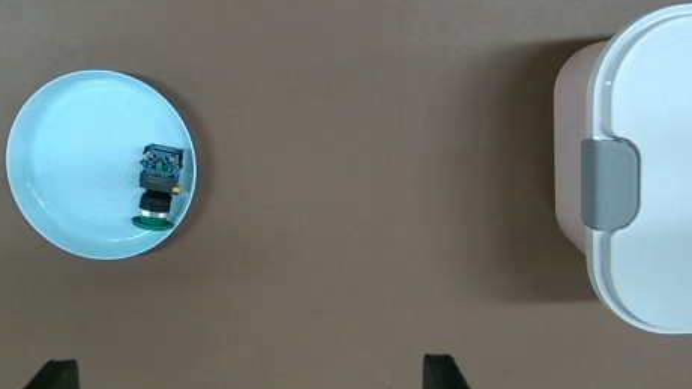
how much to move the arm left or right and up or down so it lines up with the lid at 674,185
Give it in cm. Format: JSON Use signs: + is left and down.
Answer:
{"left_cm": -27.5, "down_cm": -1.5}
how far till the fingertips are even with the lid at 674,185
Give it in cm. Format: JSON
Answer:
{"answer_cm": 23.8}
